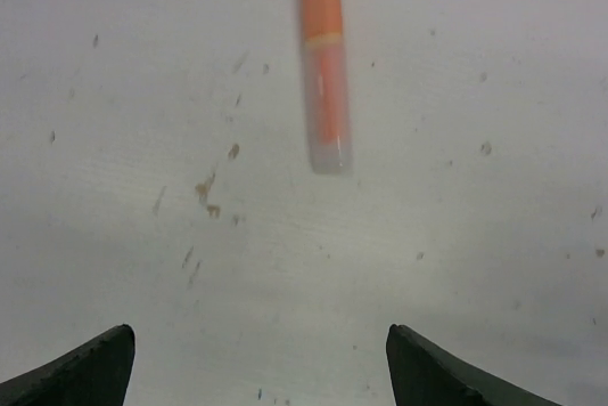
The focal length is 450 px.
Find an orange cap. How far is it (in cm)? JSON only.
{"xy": [326, 13], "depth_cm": 27.4}
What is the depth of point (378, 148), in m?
0.281
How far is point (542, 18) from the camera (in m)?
0.290
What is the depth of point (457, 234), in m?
0.289
